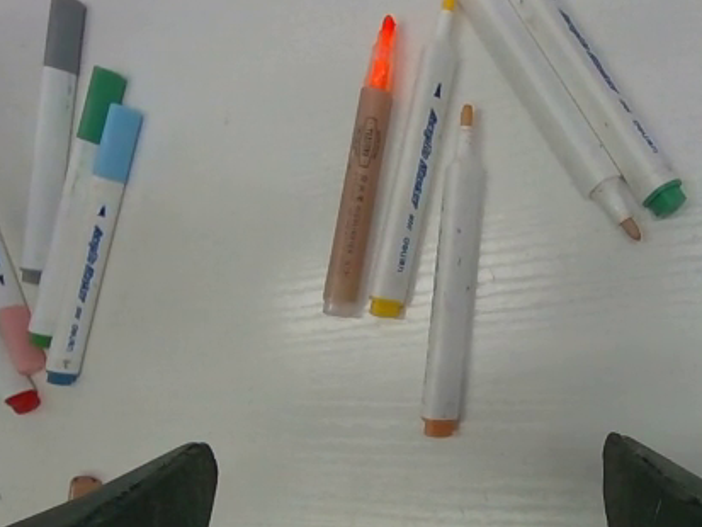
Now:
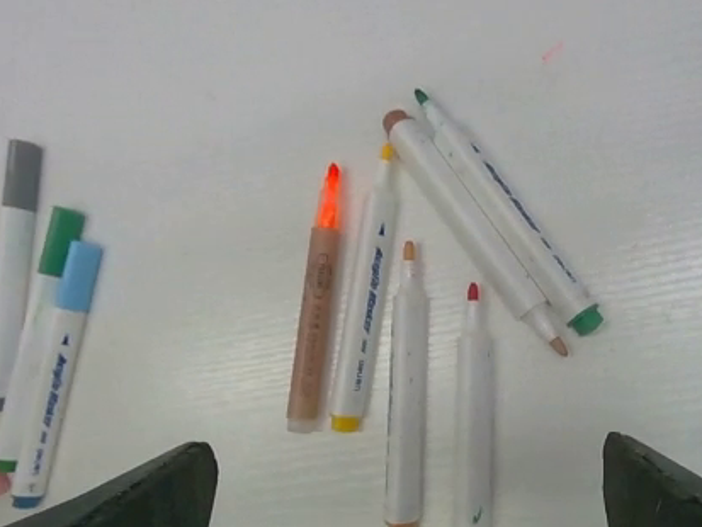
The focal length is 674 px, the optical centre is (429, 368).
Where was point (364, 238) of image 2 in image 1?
[418, 100]
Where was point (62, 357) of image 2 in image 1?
[98, 229]
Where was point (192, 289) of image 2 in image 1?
[233, 158]
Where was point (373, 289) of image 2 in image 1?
[424, 159]
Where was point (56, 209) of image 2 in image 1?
[97, 71]
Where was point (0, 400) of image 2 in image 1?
[38, 273]
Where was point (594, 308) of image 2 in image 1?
[675, 184]
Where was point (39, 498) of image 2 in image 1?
[74, 377]
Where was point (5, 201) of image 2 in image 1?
[47, 61]
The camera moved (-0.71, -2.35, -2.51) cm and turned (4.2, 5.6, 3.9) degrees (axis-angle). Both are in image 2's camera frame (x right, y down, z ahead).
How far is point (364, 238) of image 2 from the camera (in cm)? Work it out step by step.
Match in image 1: (418, 100)
Lens distortion: small
With the camera's turn undone = (418, 100) rotated by (-4.2, -5.6, -3.9) degrees = (337, 157)
Parallax in y = 157 - 238 = -81 px
Pixels from centre = 157 - 368 = -211 px
Depth = (focal length * move down - pixels from centre * move ahead) / parallax = (674 * (-2.35) - (-211) * (-2.51)) / (-81) = (-1583.9 - 529.61) / (-81) = -2113.51 / (-81) = 26.1 cm
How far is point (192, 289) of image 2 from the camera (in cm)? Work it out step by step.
Match in image 1: (233, 158)
Lens distortion: small
With the camera's turn undone = (233, 158) rotated by (-4.2, -5.6, -3.9) degrees = (151, 221)
Parallax in y = 221 - 289 = -68 px
Pixels from centre = 221 - 368 = -147 px
Depth = (focal length * move down - pixels from centre * move ahead) / parallax = (674 * (-2.35) - (-147) * (-2.51)) / (-68) = (-1583.9 - 368.97) / (-68) = -1952.87 / (-68) = 28.7 cm
